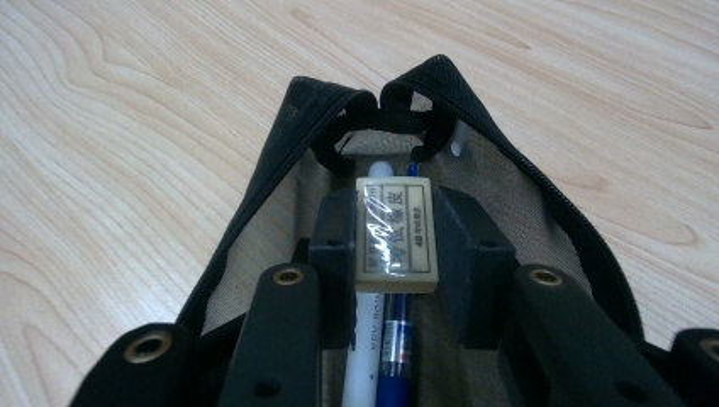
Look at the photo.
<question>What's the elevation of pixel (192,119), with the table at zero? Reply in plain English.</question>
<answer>It's 0 mm up.</answer>
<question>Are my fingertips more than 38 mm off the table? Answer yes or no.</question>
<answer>Yes</answer>
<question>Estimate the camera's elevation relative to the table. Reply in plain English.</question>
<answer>It's 164 mm up.</answer>
